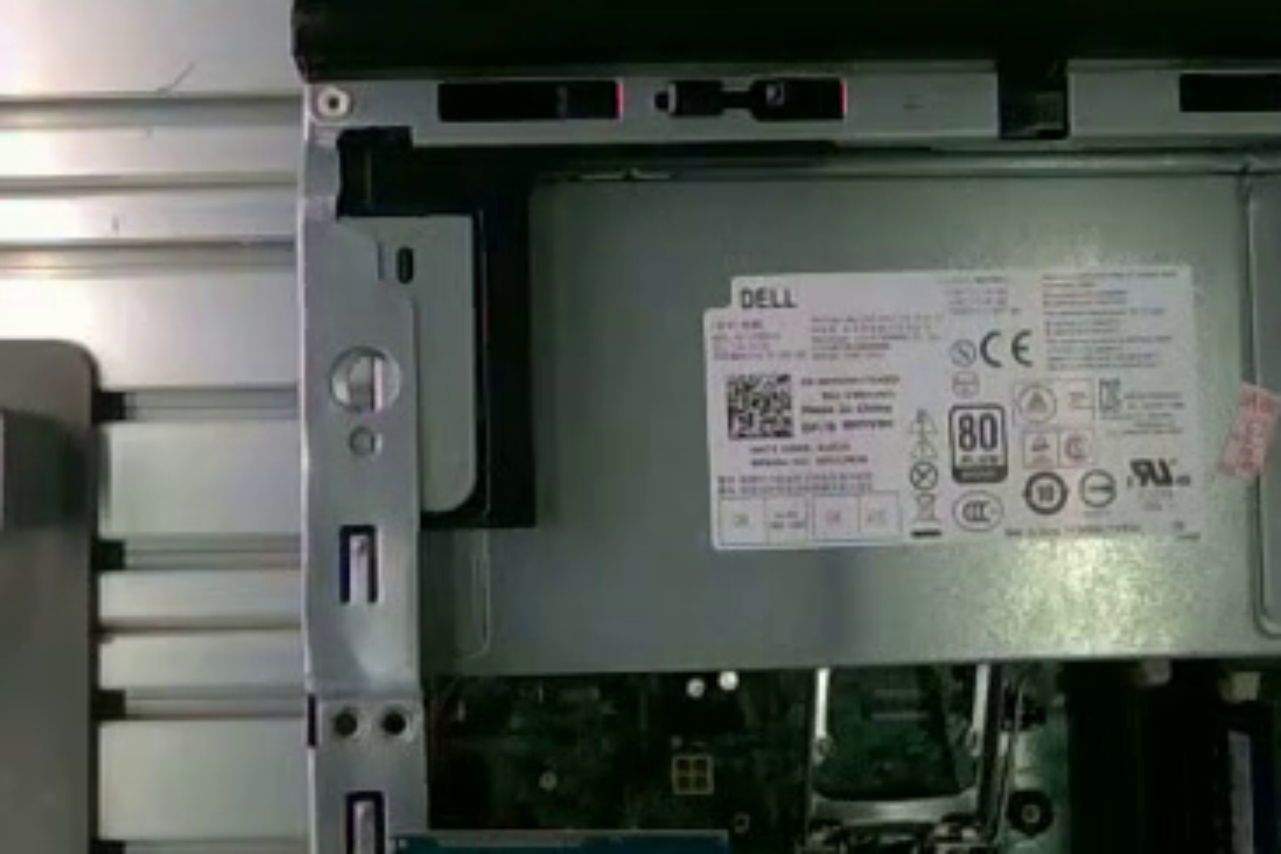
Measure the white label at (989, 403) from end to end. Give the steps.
True span ≈ 7.7 cm
Endpoints: (707, 414), (1193, 396)
Span in pixels = sqrt((1193 - 707)^2 + (414 - 396)^2) = 486 px
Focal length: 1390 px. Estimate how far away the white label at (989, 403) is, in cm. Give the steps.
Distance = focal length * true span / span in pixels = 1390 * 7.7 / 486 = 22.0 cm
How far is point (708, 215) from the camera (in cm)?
21.6
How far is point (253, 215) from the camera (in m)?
0.37
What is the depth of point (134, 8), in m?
0.38
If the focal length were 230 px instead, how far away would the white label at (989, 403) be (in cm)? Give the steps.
Distance = focal length * true span / span in pixels = 230 * 7.7 / 486 = 3.6 cm
